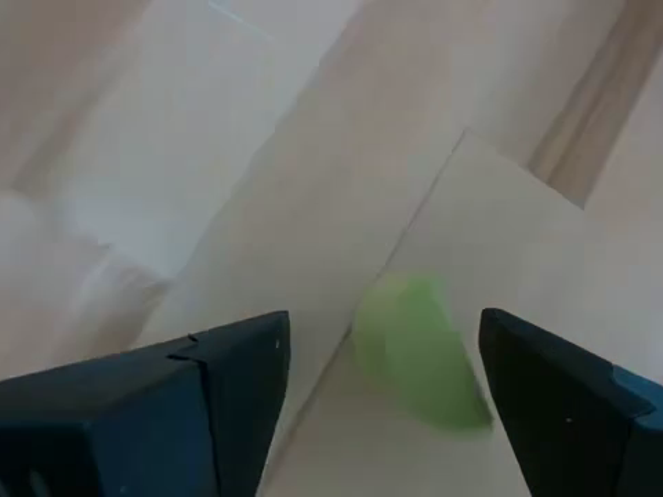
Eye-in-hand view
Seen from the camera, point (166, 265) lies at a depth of 4 in.
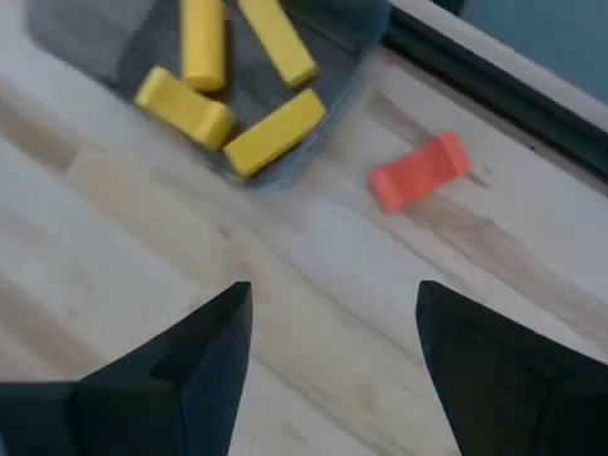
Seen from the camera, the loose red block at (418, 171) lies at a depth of 11 in.
